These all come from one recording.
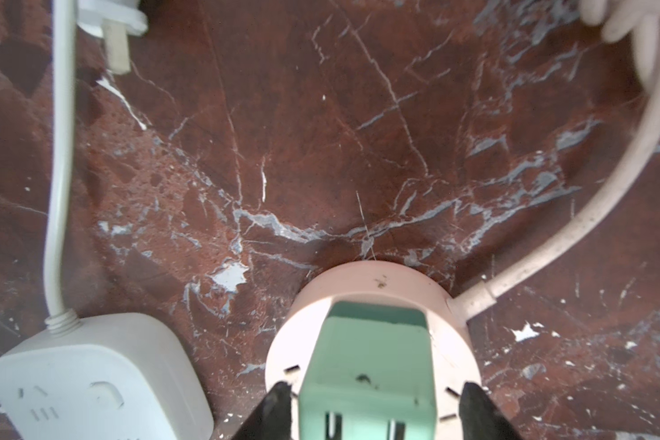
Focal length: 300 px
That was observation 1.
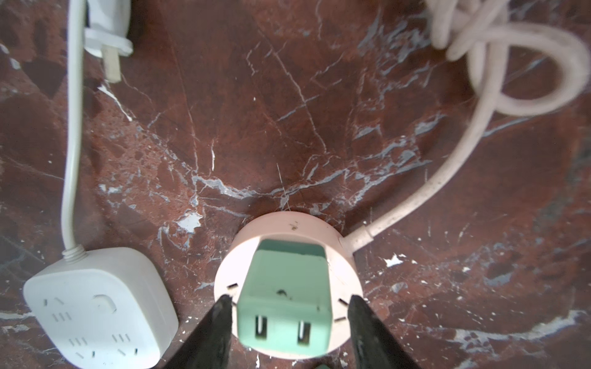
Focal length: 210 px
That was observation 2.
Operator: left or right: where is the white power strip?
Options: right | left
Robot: left
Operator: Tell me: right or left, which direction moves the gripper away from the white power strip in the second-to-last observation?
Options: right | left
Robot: right
